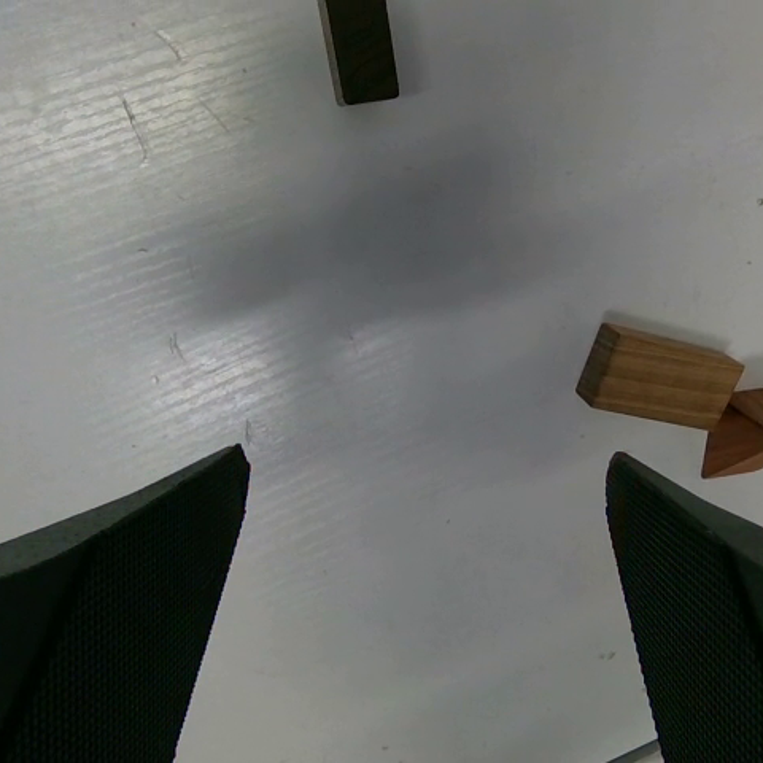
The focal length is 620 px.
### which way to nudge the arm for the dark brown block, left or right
left

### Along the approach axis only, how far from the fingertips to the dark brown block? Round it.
approximately 8 cm

